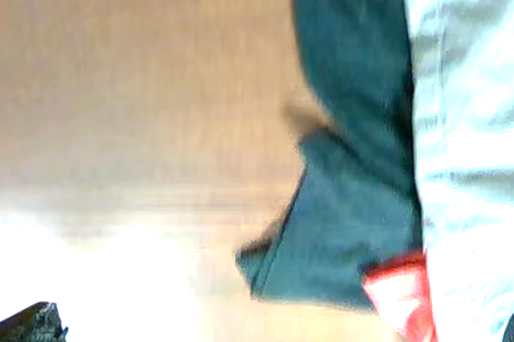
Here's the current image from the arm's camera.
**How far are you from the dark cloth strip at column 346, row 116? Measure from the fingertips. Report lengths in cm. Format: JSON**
{"result_cm": 19.1}

